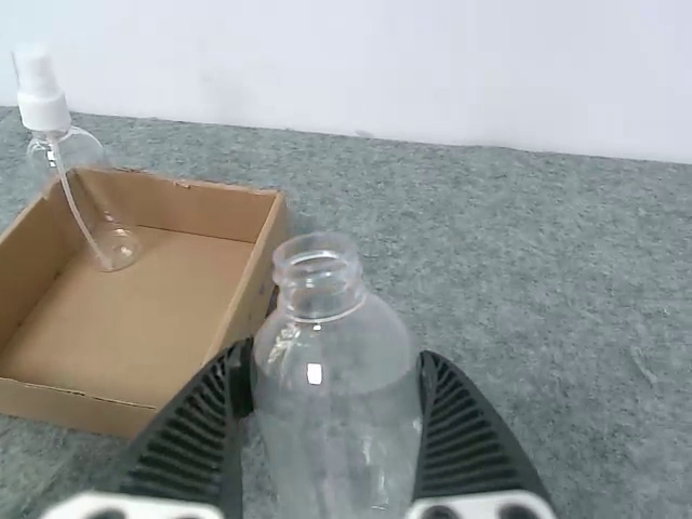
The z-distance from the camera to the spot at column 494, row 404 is 27.3 cm.
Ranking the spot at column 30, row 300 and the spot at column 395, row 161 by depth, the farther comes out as the spot at column 395, row 161.
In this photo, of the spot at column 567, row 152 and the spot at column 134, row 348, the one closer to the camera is the spot at column 134, row 348.
